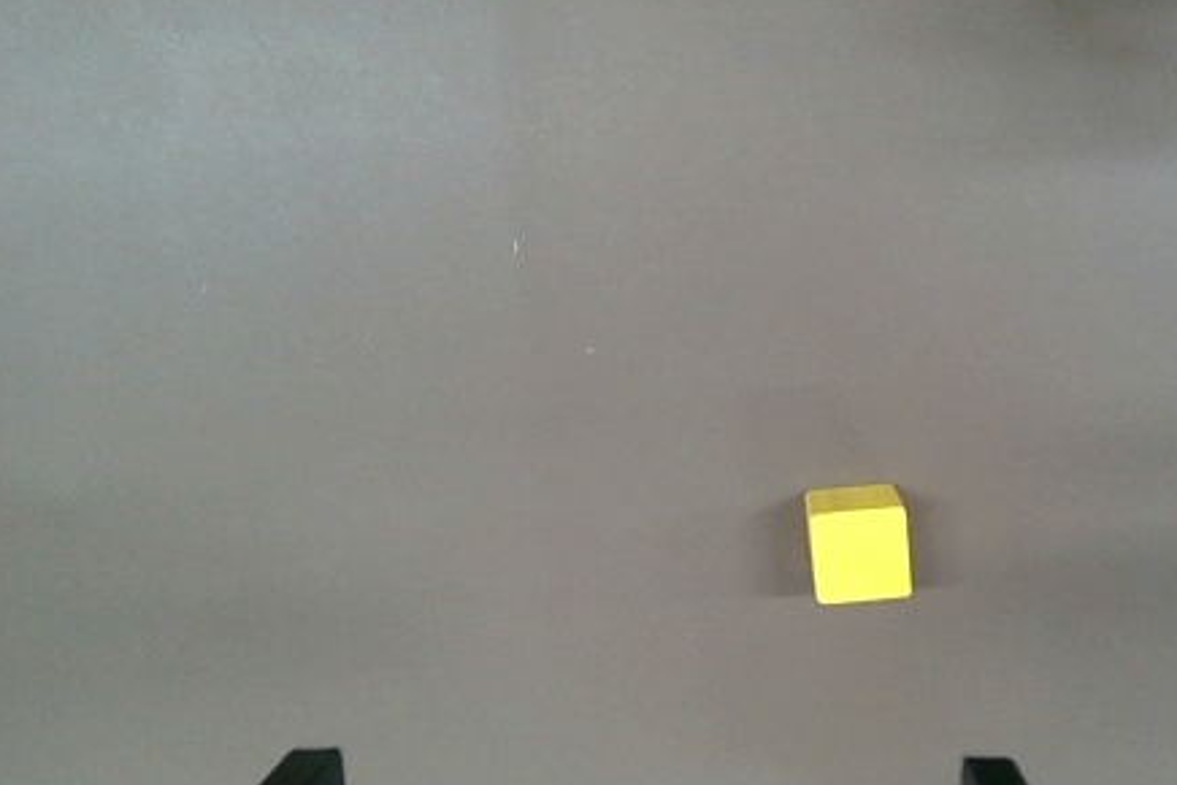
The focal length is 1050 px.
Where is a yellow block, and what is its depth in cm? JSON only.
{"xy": [861, 545], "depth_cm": 53.8}
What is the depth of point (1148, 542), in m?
0.59
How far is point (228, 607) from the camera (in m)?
0.61
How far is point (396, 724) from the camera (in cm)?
61.7
